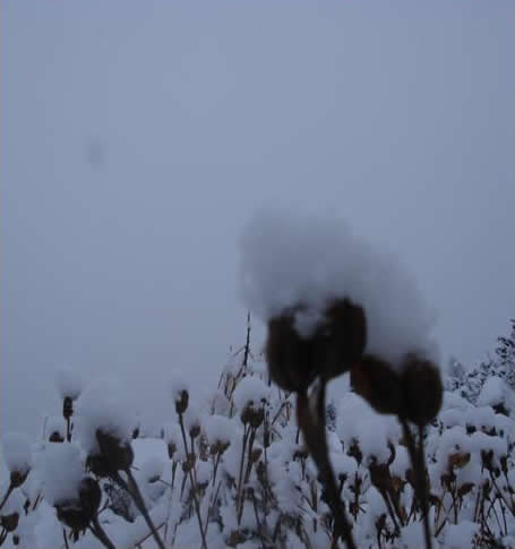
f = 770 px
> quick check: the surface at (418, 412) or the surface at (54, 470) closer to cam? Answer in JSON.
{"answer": "surface at (418, 412)"}
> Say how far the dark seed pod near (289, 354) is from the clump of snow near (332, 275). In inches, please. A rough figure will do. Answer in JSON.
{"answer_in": 1}
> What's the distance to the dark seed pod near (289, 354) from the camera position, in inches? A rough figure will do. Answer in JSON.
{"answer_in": 8}
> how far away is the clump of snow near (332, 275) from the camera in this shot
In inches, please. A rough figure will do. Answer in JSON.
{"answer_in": 9}
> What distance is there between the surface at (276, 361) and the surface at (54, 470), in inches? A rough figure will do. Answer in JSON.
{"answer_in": 6}
